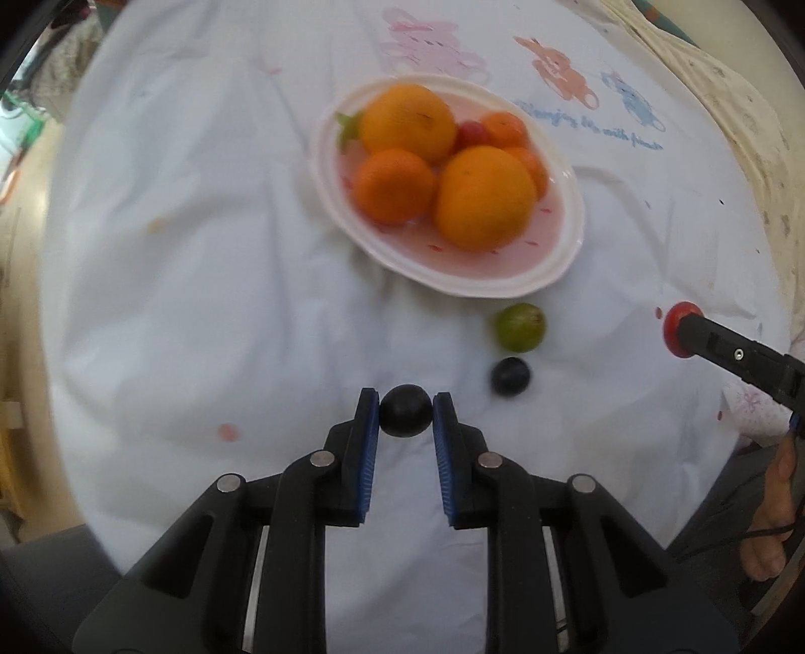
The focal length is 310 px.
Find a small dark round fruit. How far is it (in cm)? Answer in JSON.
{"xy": [406, 409], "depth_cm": 11.7}
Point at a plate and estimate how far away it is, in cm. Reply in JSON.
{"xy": [415, 250], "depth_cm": 18.1}
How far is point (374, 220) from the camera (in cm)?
17.1
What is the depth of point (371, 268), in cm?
17.0
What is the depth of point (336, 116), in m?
0.17
